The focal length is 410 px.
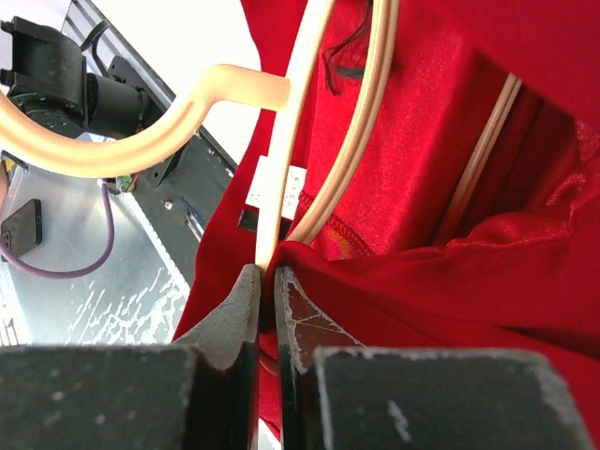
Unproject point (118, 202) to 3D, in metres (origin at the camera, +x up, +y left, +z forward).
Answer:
(0.028, 0.223, 0.482)

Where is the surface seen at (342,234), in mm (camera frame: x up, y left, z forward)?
(-6, -25, 244)

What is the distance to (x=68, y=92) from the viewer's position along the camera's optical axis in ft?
1.173

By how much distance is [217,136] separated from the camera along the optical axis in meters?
0.387

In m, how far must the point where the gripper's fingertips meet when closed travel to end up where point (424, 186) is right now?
0.109

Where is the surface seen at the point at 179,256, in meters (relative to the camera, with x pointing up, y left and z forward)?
(-0.032, 0.122, 0.401)

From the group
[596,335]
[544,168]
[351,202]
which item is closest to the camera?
[596,335]

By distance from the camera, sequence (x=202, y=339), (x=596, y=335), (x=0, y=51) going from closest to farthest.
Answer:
(x=202, y=339) → (x=596, y=335) → (x=0, y=51)

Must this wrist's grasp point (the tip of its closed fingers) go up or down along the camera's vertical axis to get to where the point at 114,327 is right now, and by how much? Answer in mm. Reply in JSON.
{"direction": "down", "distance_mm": 105}

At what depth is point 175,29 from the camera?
43.5 cm

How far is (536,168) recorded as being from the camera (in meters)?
0.213

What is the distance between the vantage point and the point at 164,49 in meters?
0.445

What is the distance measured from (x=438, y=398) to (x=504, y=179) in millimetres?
213

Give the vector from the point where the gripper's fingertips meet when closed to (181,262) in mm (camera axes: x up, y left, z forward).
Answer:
(-21, 107, 250)

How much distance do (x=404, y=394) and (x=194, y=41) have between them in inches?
17.67

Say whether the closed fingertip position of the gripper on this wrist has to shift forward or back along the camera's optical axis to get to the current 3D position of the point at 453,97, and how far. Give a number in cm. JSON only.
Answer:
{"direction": "forward", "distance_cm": 5.1}

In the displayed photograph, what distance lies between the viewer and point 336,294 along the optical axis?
155 millimetres

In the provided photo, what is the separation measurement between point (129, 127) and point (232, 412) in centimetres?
44.3

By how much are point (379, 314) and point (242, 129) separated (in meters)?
0.248

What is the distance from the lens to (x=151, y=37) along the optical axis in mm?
462

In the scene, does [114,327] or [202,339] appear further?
[114,327]

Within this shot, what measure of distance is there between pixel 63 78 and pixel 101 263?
23.0 centimetres

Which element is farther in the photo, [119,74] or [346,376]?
[119,74]

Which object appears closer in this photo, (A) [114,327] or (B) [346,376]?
(B) [346,376]

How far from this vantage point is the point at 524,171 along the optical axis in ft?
0.708

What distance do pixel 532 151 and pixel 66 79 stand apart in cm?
37.5

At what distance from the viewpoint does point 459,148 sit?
213mm
